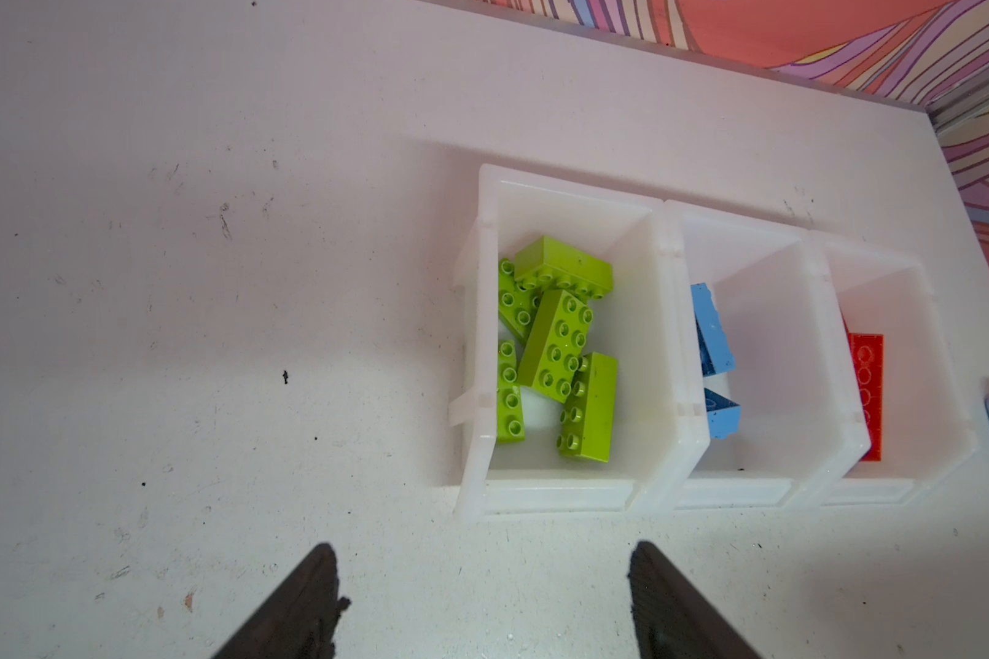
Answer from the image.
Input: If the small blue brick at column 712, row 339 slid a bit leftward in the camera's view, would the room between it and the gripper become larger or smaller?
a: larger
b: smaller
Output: b
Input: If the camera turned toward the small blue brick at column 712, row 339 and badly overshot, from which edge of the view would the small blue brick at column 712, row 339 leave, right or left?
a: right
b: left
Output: b
